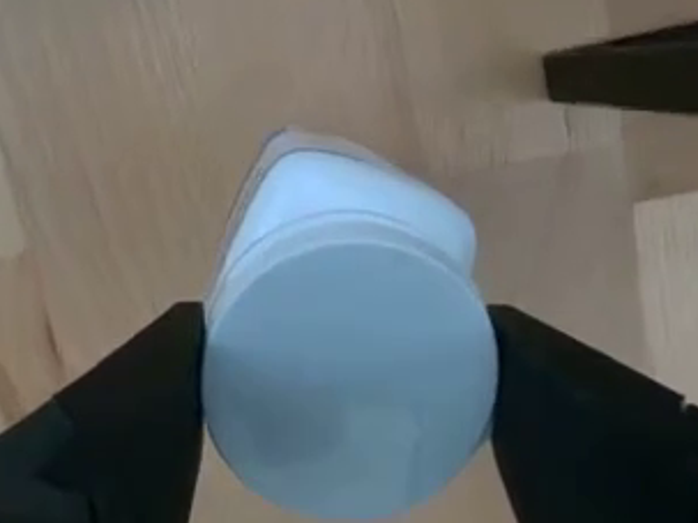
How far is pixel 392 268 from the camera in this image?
3.65 inches

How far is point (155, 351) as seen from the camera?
0.279 ft

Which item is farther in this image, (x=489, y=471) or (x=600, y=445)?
(x=489, y=471)

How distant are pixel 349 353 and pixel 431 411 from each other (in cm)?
1.3

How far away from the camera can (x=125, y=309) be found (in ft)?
0.578

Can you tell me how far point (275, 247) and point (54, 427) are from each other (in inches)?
1.42

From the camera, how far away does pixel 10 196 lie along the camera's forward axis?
167 mm

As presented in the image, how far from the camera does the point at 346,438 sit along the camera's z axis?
3.82 inches

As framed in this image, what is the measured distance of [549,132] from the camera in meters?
0.176

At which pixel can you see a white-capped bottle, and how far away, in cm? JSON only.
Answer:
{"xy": [351, 381], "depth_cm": 9.5}

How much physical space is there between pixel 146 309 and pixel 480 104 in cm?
9.1

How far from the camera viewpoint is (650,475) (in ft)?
0.230

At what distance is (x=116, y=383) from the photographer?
0.076 metres

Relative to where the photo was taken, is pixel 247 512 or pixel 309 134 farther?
pixel 247 512

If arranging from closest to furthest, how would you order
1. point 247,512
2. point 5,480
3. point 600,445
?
point 5,480 → point 600,445 → point 247,512

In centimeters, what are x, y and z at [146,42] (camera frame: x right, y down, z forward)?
(-4.5, -4.9, 16.1)

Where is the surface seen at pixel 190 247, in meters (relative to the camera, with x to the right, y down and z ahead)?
(-0.037, -0.003, 0.174)
